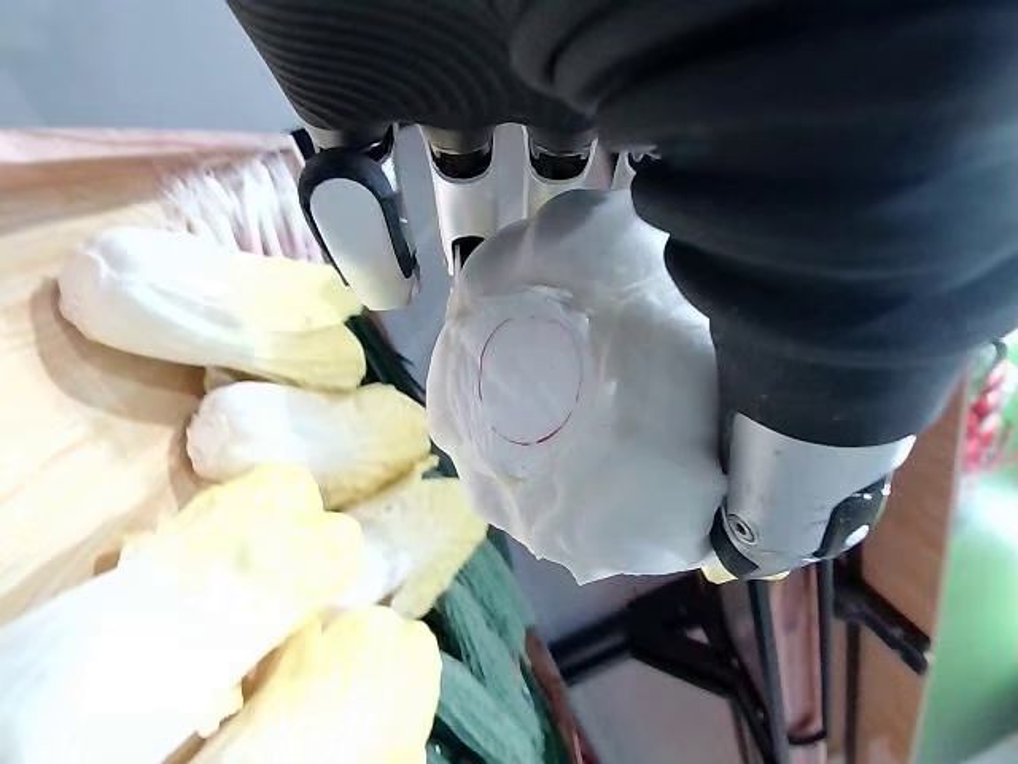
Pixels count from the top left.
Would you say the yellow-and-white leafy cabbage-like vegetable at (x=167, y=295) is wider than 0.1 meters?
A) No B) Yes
A)
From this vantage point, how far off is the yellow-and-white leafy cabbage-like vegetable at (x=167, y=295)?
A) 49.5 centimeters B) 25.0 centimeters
B)
